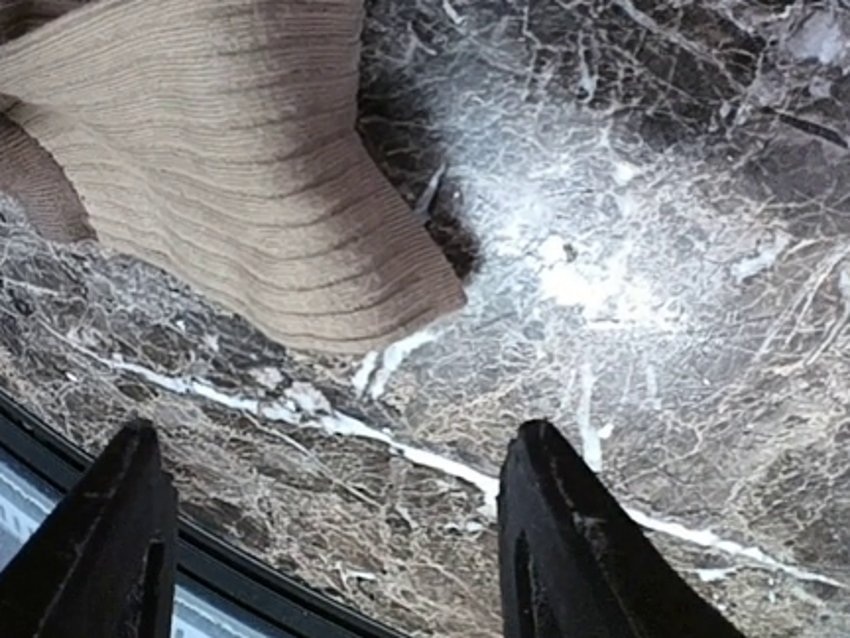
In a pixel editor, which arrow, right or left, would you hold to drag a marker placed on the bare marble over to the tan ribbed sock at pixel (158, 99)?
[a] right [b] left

[b] left

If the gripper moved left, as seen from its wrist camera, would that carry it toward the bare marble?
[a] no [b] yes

[a] no

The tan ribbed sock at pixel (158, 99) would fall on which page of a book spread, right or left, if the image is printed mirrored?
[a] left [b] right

[b] right

